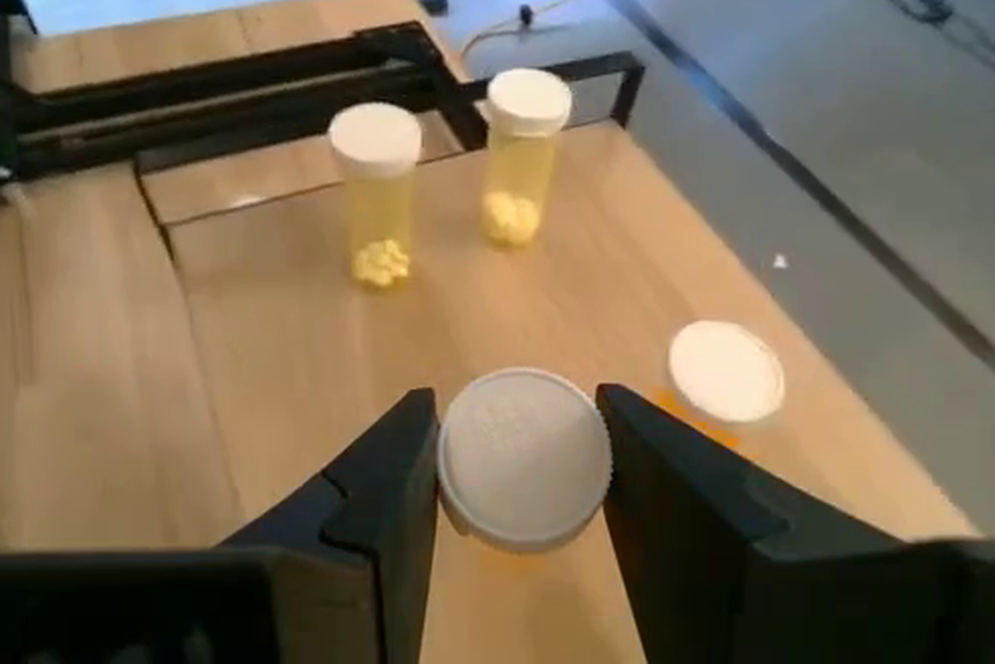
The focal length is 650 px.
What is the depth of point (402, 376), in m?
0.21
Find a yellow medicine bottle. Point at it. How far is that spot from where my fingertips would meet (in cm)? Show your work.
Where the fingertips would meet: pixel (524, 412), depth ≈ 10.9 cm
Yellow medicine bottle: pixel (531, 97), depth ≈ 20.2 cm
Ahead = object depth − fingertip depth = 20.2 − 10.9 = 9.3 cm
Right of the fingertips ≈ 1.1 cm
Down from the fingertips ≈ -8.2 cm
Distance = √(ahead² + right² + down²) = √(9.3² + 1.1² + (-8.2)²) = 12.4 cm
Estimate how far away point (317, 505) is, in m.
0.07
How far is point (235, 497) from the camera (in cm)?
18.3
